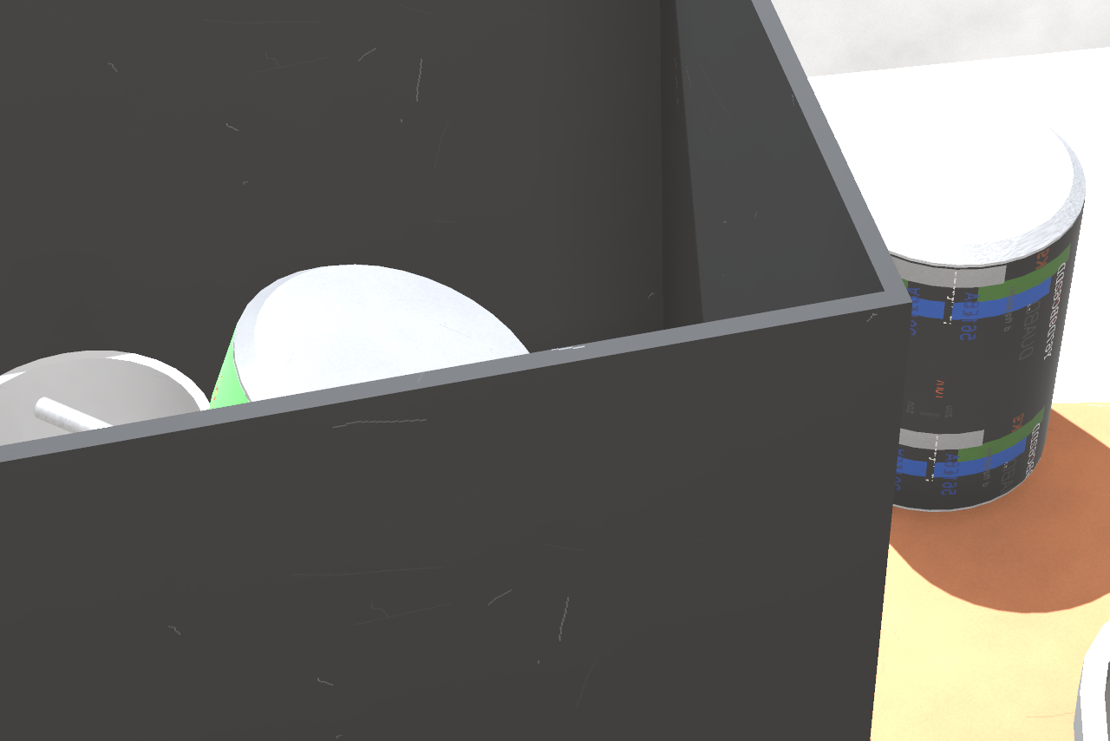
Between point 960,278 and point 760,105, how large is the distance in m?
0.121

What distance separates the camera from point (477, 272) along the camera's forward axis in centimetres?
68.0

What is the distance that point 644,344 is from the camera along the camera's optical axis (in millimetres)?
437

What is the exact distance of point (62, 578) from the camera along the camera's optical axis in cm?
44.8

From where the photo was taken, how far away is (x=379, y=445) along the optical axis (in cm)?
44.0

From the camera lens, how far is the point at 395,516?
455 mm

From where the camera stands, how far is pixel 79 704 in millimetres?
476

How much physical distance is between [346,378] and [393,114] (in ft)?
0.347

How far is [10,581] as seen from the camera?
0.446 m

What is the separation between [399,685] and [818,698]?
102 millimetres

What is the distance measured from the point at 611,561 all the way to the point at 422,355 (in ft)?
0.374

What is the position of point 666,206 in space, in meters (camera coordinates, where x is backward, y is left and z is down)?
(-0.670, -0.033, -0.049)

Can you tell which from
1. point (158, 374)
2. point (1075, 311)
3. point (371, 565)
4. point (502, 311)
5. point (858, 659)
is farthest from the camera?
point (1075, 311)

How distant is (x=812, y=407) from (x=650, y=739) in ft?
0.357

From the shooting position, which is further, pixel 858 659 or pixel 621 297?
pixel 621 297

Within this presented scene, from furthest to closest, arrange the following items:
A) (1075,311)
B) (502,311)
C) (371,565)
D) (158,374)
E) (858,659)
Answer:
(1075,311) > (502,311) > (158,374) > (858,659) > (371,565)

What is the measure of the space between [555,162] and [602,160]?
0.046 feet

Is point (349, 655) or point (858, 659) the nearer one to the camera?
point (349, 655)

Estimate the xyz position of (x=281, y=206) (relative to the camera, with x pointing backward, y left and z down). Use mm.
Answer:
(-647, 78, -47)

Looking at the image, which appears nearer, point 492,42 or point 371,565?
point 371,565

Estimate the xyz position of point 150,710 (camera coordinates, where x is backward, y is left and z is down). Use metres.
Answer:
(-0.482, 0.086, 0.073)

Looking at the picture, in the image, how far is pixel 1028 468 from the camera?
2.277 ft

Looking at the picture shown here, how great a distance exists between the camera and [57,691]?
472 millimetres
